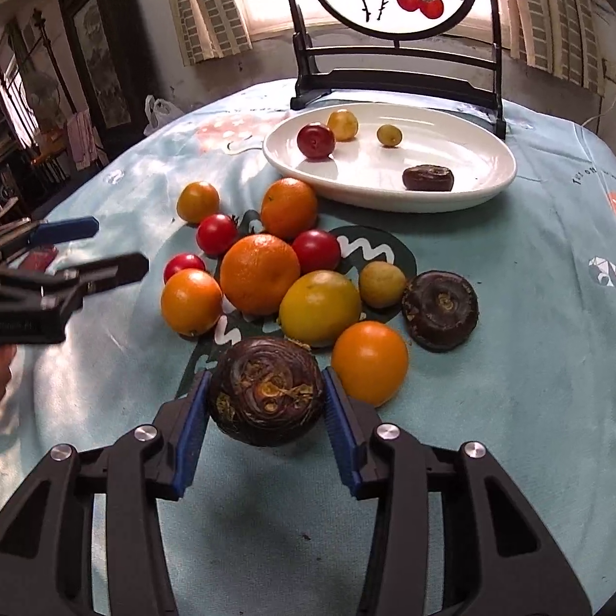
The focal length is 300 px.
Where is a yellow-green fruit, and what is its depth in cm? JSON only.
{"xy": [382, 283], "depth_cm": 15.4}
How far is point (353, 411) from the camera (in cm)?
9.0
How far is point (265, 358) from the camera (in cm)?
11.0
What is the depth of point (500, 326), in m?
0.136
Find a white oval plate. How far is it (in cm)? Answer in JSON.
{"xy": [363, 172], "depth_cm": 25.5}
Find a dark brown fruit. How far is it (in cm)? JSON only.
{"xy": [265, 398], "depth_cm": 10.1}
